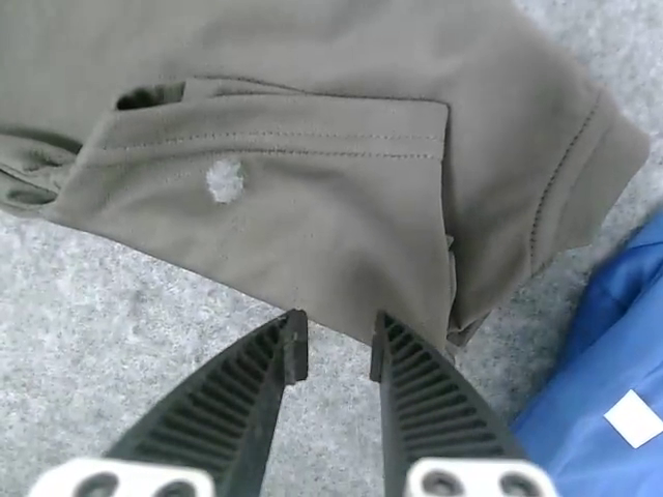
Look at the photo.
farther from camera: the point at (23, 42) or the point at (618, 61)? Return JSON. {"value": "point at (618, 61)"}
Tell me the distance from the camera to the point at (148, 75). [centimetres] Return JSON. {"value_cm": 15.9}
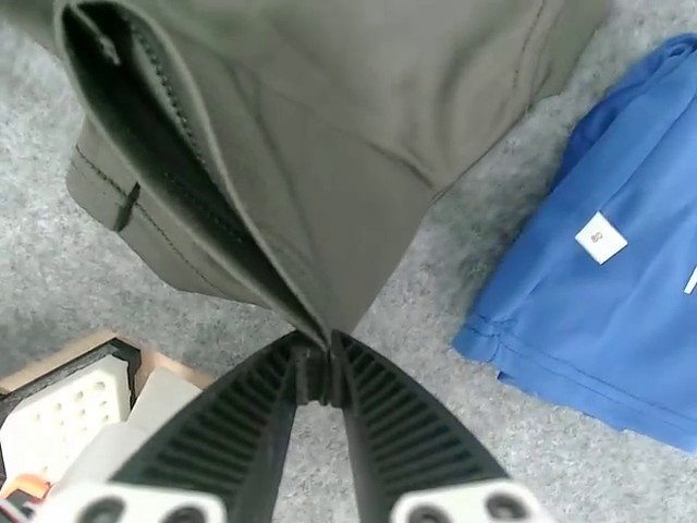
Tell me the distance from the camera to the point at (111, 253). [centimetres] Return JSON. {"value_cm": 21.7}
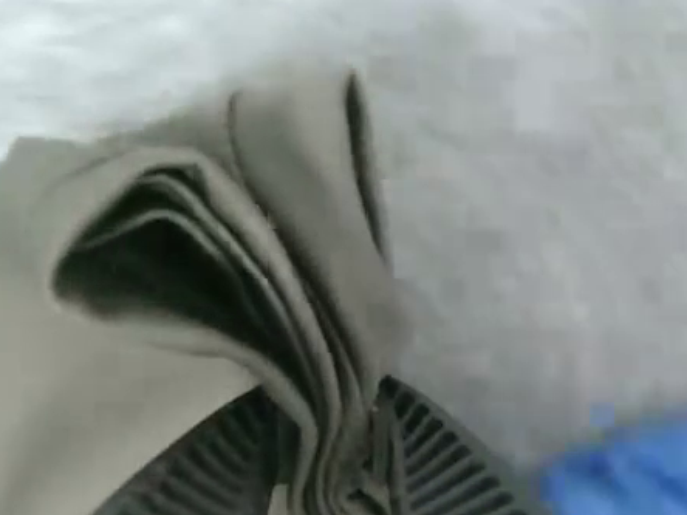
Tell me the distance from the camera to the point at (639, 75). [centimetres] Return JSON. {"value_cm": 19.4}
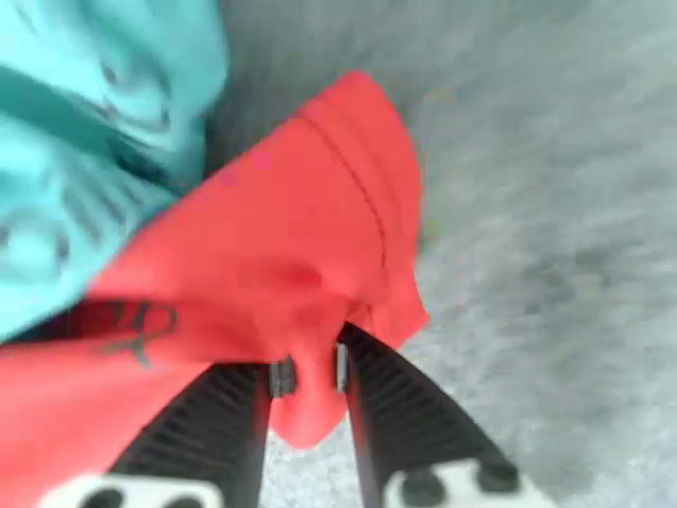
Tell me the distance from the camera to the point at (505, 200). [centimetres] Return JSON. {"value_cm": 16.4}
